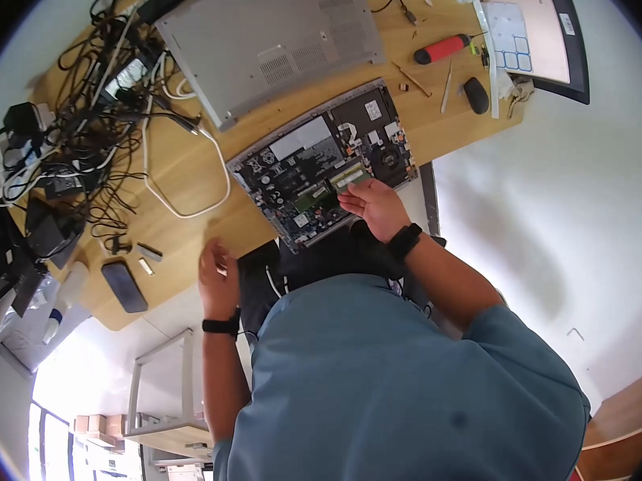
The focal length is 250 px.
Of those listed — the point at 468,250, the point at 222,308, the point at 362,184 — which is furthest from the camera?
the point at 468,250

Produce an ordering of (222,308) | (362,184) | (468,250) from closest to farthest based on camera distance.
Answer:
(222,308) → (362,184) → (468,250)

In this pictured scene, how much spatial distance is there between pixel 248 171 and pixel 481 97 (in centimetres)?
57.4

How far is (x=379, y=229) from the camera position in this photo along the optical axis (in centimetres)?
42.2

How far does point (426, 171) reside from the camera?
1.286 m

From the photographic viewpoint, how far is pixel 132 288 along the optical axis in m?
0.427

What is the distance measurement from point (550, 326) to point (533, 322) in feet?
0.304

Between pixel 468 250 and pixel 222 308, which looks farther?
pixel 468 250

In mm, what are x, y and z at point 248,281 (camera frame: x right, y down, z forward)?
(-198, 111, 650)

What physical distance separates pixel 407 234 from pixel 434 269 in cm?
7.5

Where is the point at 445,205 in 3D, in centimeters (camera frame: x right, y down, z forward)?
(68.8, -19.8, 124.6)

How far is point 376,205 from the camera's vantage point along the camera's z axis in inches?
16.08

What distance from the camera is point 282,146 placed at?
0.392 m

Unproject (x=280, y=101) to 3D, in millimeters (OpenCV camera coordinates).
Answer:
(-69, -233, 365)

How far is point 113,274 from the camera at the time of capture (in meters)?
0.391

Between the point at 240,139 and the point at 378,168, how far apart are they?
26.6cm

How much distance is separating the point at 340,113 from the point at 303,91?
75 mm

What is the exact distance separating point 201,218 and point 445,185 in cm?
116.3

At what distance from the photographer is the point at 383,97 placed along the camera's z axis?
0.392 metres

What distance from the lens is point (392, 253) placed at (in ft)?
1.334

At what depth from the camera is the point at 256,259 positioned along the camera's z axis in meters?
0.739
